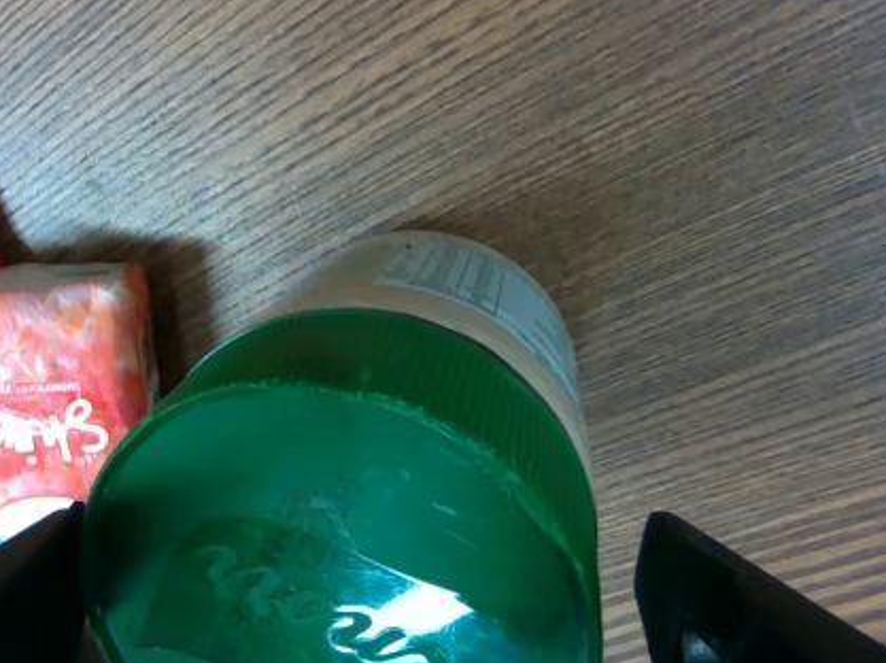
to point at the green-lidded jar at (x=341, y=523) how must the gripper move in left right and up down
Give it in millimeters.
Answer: left 2 mm, then up 14 mm
